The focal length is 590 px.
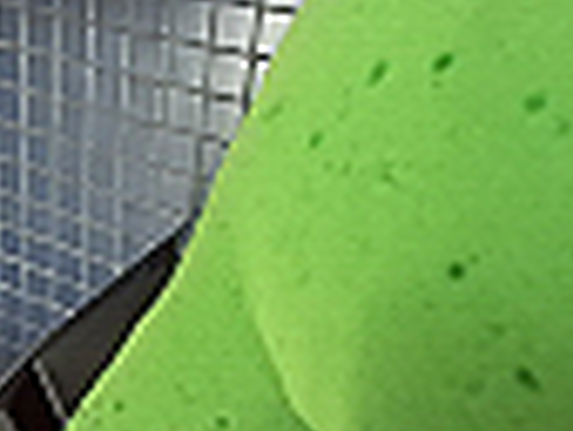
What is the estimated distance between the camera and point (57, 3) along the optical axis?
27.31 inches

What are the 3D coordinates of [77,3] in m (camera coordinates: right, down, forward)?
(-0.246, -0.250, 0.683)

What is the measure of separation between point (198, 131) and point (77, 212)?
22.9cm

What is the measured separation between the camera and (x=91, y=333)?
1.731 ft

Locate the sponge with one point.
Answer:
(542, 185)

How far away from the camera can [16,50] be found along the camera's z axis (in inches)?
29.05

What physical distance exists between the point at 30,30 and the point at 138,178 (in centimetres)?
22.8

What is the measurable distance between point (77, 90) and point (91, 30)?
0.079 metres

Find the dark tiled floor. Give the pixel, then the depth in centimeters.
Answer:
(16, 131), 78.1 centimeters

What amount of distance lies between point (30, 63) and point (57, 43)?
0.178ft

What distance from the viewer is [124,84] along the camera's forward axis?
2.281 ft

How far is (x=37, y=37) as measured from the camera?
72.0cm

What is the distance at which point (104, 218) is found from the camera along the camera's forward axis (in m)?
0.773

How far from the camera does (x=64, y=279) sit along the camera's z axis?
2.738 feet

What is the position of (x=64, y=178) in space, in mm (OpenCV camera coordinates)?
(-295, -49, 777)

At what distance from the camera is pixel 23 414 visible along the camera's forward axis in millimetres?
549
